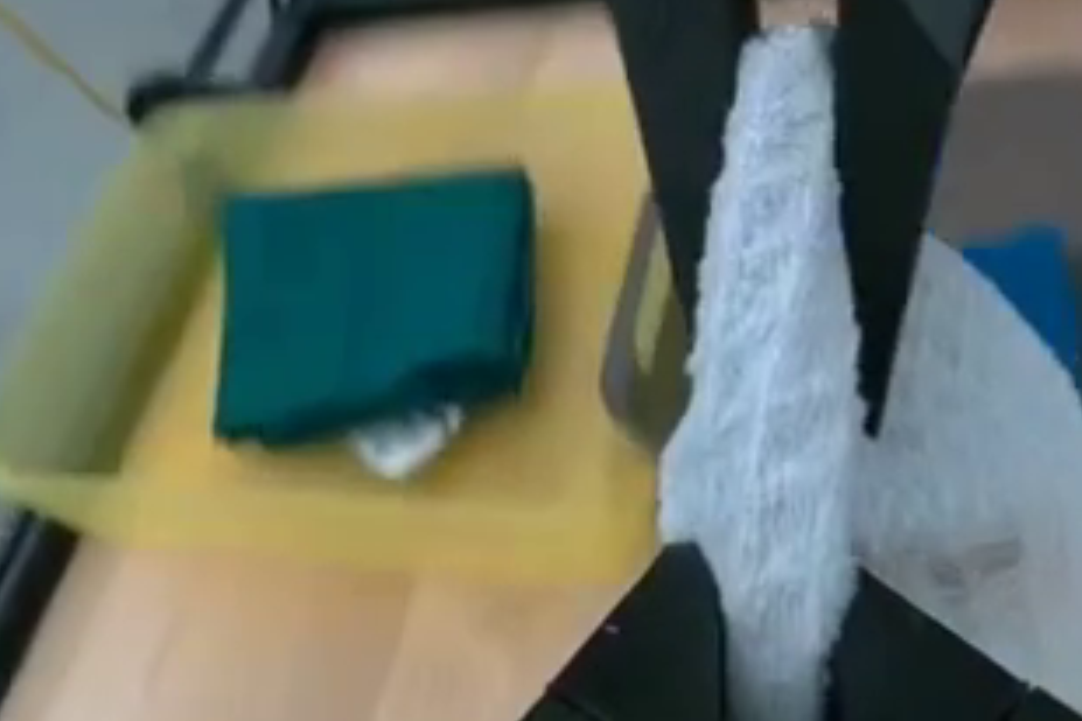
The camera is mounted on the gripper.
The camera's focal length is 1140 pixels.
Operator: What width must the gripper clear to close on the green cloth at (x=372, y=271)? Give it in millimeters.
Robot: about 117 mm
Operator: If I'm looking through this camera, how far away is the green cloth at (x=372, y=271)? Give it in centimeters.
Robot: about 40.7 cm
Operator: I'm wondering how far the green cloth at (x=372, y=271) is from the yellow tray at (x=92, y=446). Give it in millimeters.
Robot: about 133 mm
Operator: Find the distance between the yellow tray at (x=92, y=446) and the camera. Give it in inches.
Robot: about 17.0 in
